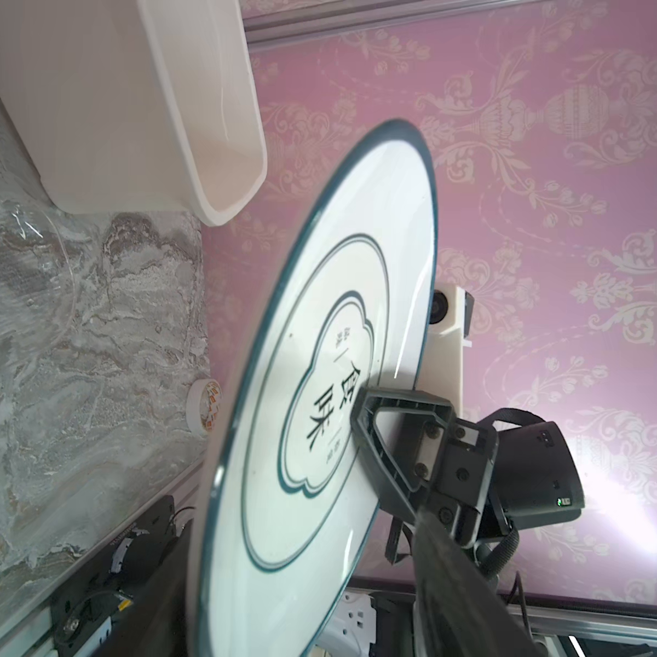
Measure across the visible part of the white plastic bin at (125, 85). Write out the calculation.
Real size ≈ 26.8 cm
Opposite edges: (8, 112), (258, 112)
Size in the image = 258 - 8 = 250 px
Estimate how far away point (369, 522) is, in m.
0.204
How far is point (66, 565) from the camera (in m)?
0.390
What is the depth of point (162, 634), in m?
0.064
